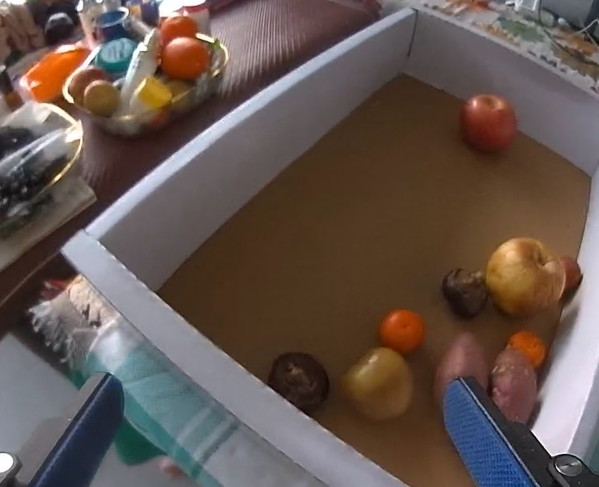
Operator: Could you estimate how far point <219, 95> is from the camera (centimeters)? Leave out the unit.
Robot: 59.8
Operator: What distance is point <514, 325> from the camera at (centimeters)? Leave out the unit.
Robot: 30.3
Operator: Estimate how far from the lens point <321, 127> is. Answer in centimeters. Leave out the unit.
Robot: 40.8
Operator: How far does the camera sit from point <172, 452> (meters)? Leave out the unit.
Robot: 0.251
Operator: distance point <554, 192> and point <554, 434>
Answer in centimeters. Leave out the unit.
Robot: 30.2
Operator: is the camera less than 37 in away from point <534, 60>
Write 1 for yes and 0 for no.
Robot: 1
